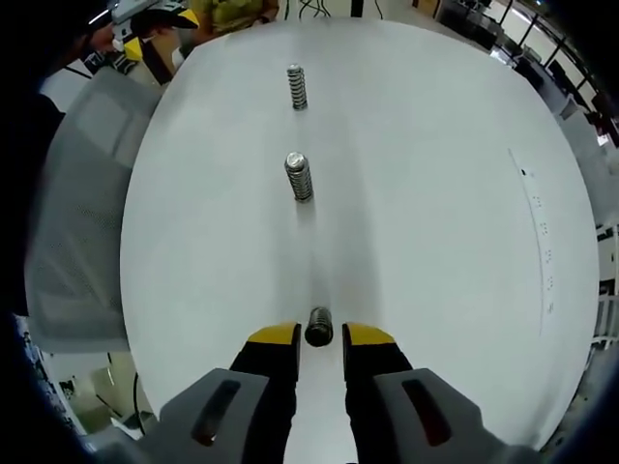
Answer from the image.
the spot at pixel (215, 246) camera distance: 6.7 in
depth at the spot at pixel (296, 72): 5.8 in
the spot at pixel (334, 338) camera depth: 6.0 in
depth of the spot at pixel (334, 121): 7.6 in
sensor-to-spot at pixel (315, 128) distance: 7.6 in
d(the spot at pixel (296, 72), the spot at pixel (334, 338)): 9.4 in
